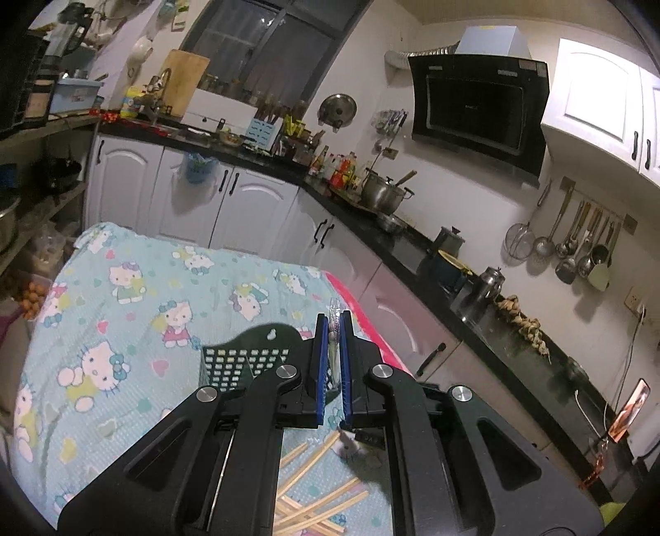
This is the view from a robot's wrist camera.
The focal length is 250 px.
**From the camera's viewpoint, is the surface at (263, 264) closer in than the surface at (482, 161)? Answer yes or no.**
Yes.

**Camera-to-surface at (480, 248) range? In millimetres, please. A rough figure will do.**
About 1083 millimetres.

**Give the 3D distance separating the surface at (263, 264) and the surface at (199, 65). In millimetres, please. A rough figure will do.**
About 1571 millimetres.

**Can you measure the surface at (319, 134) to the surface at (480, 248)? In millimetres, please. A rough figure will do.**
About 1434 millimetres.

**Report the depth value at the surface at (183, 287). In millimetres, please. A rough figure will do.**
About 482 millimetres.

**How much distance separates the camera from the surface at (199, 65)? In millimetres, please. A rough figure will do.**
About 1162 millimetres.

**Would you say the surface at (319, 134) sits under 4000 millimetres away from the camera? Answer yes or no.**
Yes.

